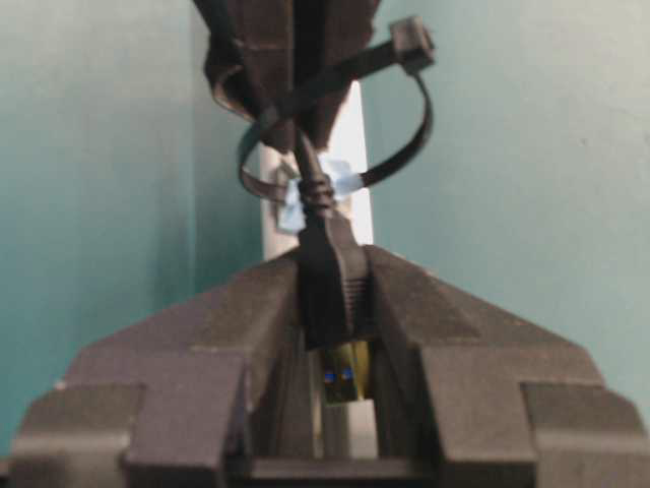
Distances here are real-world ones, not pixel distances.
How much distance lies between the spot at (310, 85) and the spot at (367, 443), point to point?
90 mm

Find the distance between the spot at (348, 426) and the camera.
161 mm

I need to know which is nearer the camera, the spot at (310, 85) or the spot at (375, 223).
the spot at (310, 85)

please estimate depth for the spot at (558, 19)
230 mm

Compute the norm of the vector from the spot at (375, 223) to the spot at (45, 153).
107 mm

